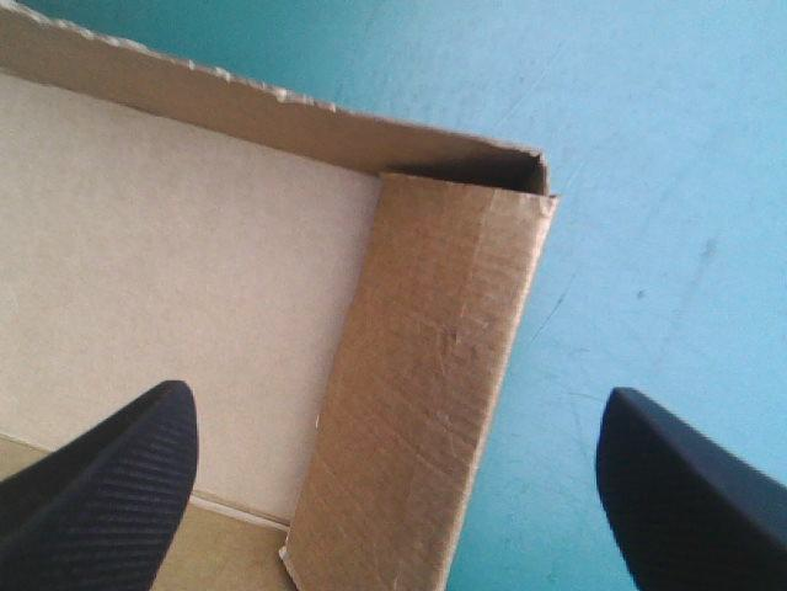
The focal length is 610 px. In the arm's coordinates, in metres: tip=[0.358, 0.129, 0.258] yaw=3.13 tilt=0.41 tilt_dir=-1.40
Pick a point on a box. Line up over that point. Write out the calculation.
Box: pixel (263, 245)
Going straight down, the gripper lands at: (414, 368)
Offset right in the picture ≈ -0.078 m
Offset up in the picture ≈ 0.049 m
Picture right, in the arm's axes = (cos(yaw), sin(yaw)) = (cos(3.13), sin(3.13)) = (-1.000, 0.012)
Picture up, in the arm's axes = (-sin(yaw), cos(yaw)) = (-0.012, -1.000)
Move = offset right * picture right + offset up * picture up = -0.078 * (-1.000, 0.012) + 0.049 * (-0.012, -1.000) = (0.077, -0.050) m
Target = tip + move = (0.358, 0.129) + (0.077, -0.050) = (0.435, 0.079) m
Length of the move = sqrt(0.077^2 + (-0.050)^2) = 0.092 m
Lined up before the move (within 0.02 m)? 0.092 >= 0.02, so no
